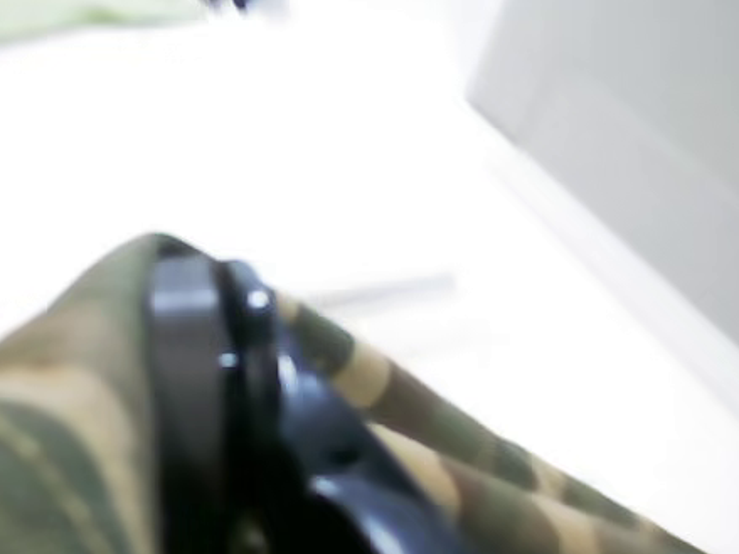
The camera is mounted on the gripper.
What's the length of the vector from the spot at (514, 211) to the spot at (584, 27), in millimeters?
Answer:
It's about 174 millimeters.
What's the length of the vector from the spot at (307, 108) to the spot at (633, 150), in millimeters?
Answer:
It's about 278 millimeters.
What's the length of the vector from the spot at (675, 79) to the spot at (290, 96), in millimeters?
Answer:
It's about 317 millimeters.
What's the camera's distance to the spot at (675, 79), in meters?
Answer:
Maybe 0.809 meters.
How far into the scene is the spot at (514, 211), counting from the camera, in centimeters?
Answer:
Estimated at 81.9 centimeters.
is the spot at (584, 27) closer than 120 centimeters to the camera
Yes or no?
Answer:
yes
